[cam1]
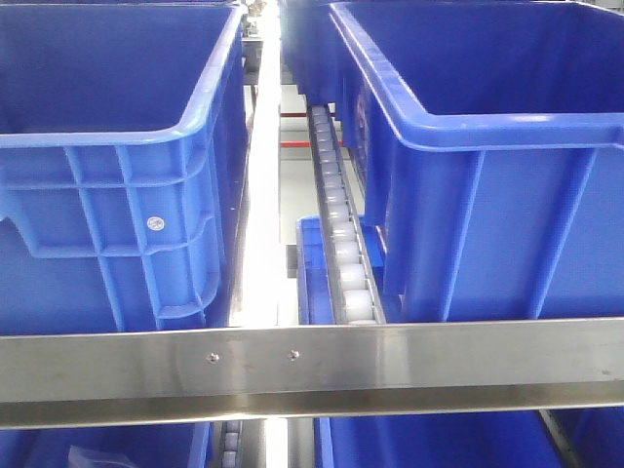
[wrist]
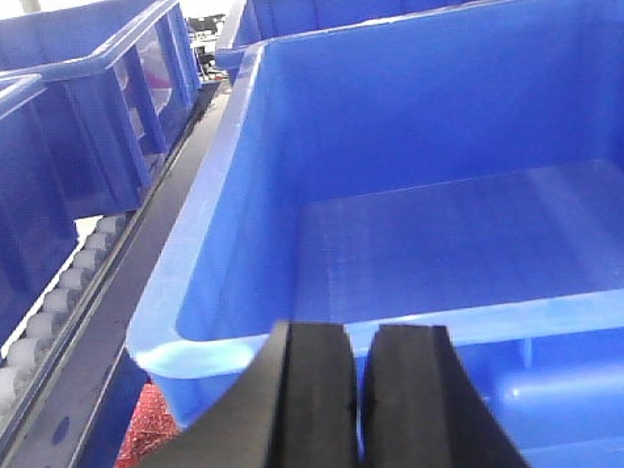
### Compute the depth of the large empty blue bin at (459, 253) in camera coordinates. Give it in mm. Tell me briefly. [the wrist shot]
Around 509 mm.

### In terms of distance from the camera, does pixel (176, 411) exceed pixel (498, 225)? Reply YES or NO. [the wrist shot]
NO

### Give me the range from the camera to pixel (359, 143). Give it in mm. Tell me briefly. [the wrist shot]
Maybe 600 mm.

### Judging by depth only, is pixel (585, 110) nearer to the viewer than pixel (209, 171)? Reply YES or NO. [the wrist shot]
NO

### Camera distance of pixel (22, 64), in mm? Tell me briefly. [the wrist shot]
971 mm from the camera.

